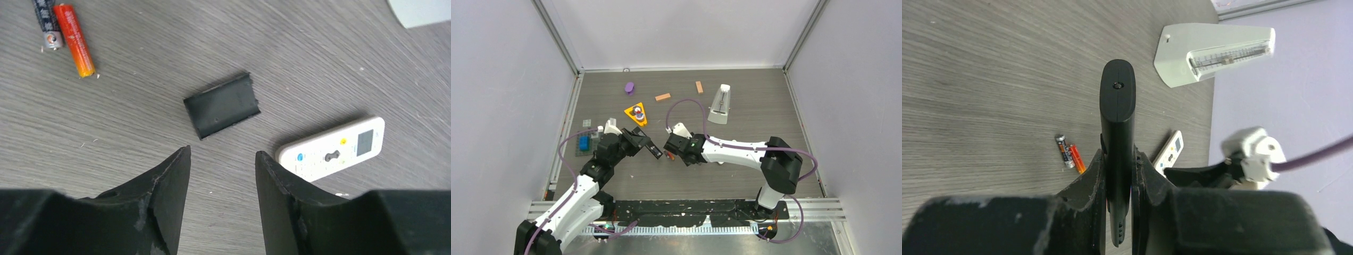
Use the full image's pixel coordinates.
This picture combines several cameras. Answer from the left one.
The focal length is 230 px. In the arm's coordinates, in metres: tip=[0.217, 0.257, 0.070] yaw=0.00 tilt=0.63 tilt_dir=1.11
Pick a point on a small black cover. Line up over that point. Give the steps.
Small black cover: at (222, 105)
Going straight down, the gripper lands at: (203, 127)
Offset right in the picture ≈ 0.017 m
Offset up in the picture ≈ 0.018 m
Picture right, in the arm's axes = (cos(yaw), sin(yaw)) = (cos(0.00), sin(0.00)) = (1.000, 0.000)
Picture up, in the arm's axes = (-sin(yaw), cos(yaw)) = (0.000, 1.000)
Move = offset right × picture right + offset up × picture up = 0.017 × (1.000, 0.000) + 0.018 × (0.000, 1.000) = (0.017, 0.018) m
New position = tip + move = (0.217, 0.257) + (0.017, 0.018) = (0.234, 0.275) m
Length of the move = √(0.017² + 0.018²) = 0.025 m
Lined up to begin with (within 0.02 m)? 0.025 ≥ 0.02, so no
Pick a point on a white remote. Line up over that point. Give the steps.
White remote: at (332, 148)
Going straight down, the gripper lands at: (203, 127)
Offset right in the picture ≈ 0.131 m
Offset up in the picture ≈ -0.033 m
Picture right, in the arm's axes = (cos(yaw), sin(yaw)) = (cos(0.00), sin(0.00)) = (1.000, 0.000)
Picture up, in the arm's axes = (-sin(yaw), cos(yaw)) = (0.000, 1.000)
Move = offset right × picture right + offset up × picture up = 0.131 × (1.000, 0.000) + (-0.033) × (0.000, 1.000) = (0.131, -0.033) m
New position = tip + move = (0.217, 0.257) + (0.131, -0.033) = (0.348, 0.224) m
Length of the move = √(0.131² + (-0.033)²) = 0.135 m
Lined up to begin with (within 0.02 m)? 0.135 ≥ 0.02, so no
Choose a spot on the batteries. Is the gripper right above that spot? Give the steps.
Batteries: at (64, 29)
Going straight down, the gripper lands at: (203, 127)
Offset right in the picture ≈ -0.088 m
Offset up in the picture ≈ 0.076 m
Picture right, in the arm's axes = (cos(yaw), sin(yaw)) = (cos(0.00), sin(0.00)) = (1.000, 0.000)
Picture up, in the arm's axes = (-sin(yaw), cos(yaw)) = (0.000, 1.000)
Move = offset right × picture right + offset up × picture up = -0.088 × (1.000, 0.000) + 0.076 × (0.000, 1.000) = (-0.088, 0.076) m
New position = tip + move = (0.217, 0.257) + (-0.088, 0.076) = (0.129, 0.333) m
Length of the move = √((-0.088)² + 0.076²) = 0.116 m
Lined up (within 0.02 m)? 0.116 ≥ 0.02, so no
